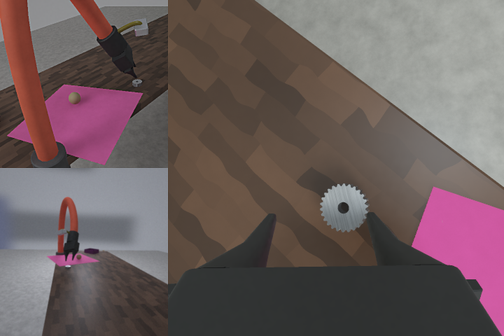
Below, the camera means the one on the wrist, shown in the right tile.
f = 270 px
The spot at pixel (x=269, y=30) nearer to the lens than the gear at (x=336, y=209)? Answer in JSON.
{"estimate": false}
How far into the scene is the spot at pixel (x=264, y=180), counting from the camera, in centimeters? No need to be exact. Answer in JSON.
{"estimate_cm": 23}
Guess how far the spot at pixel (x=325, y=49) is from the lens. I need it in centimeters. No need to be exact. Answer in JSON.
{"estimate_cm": 96}
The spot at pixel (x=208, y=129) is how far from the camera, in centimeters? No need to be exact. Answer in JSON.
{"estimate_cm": 24}
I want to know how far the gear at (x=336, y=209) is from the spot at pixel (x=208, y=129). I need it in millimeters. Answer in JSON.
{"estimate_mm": 142}
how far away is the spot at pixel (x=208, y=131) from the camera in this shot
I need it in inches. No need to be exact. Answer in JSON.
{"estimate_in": 10}
